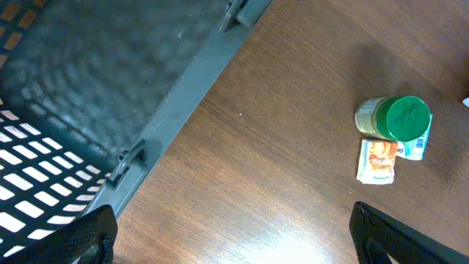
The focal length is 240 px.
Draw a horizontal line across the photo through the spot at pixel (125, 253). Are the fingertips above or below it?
above
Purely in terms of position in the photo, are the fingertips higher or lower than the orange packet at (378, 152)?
lower
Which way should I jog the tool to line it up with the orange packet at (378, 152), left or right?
right
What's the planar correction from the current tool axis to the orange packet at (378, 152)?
right by 24.3 cm, down by 13.6 cm
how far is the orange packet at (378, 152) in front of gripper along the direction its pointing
27.5 cm
